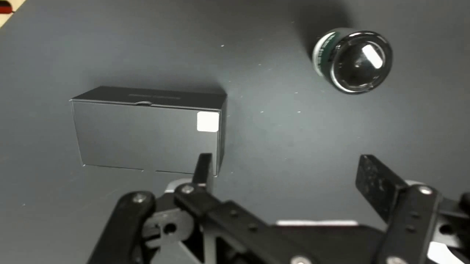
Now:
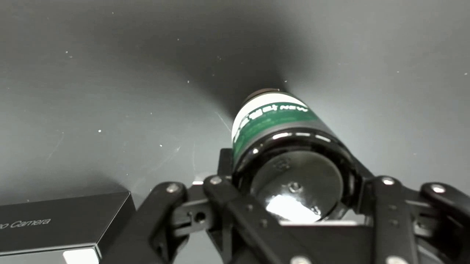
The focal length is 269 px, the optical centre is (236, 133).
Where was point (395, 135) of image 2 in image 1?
[418, 87]
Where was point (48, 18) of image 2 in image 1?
out of view
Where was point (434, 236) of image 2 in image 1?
on the gripper
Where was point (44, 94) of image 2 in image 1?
[194, 13]
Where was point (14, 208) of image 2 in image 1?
[147, 90]
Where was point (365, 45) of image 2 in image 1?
[413, 19]
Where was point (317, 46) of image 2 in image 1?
[382, 13]
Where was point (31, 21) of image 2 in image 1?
out of view
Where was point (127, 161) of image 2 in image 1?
[232, 72]
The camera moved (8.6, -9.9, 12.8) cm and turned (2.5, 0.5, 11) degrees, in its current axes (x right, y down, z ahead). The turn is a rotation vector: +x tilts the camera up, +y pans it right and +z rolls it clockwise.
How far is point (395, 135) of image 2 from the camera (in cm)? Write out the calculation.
Match in image 1: (418, 87)
Lens distortion: small
Without the rotation = (418, 87) rotated by (-2.5, -0.5, -11) degrees = (402, 66)
Shift in y = 66 - 135 = -69 px
Pixels from centre = 66 - 133 = -67 px
Depth = (focal length * move down - pixels from centre * move ahead) / shift = (269 * (-9.9) - (-67) * 12.8) / (-69) = (-2663.1 - (-857.6)) / (-69) = -1805.5 / (-69) = 26.2 cm
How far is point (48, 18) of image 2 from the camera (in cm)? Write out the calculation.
Match in image 1: out of view, so can't triangulate
Estimated depth ~ 22.5 cm
